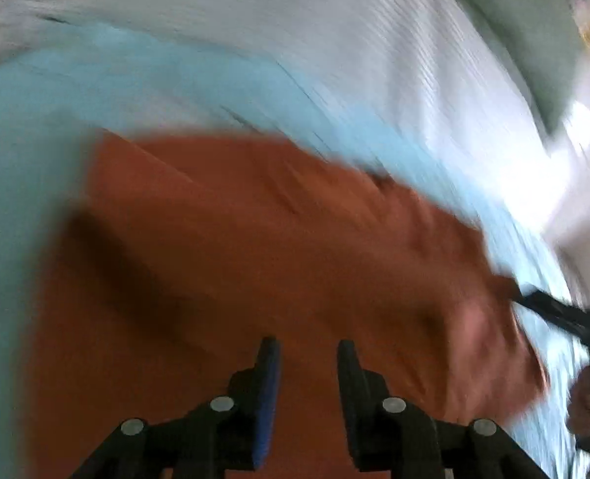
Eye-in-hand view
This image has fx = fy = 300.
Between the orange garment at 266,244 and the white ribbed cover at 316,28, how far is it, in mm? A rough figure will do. 347
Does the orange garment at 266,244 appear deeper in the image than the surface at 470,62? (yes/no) no
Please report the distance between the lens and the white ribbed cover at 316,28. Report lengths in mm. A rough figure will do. 349
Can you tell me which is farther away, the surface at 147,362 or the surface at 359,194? surface at 359,194
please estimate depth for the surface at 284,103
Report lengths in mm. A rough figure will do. 343
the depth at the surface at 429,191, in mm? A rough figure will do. 409
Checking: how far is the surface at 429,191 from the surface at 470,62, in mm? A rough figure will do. 271
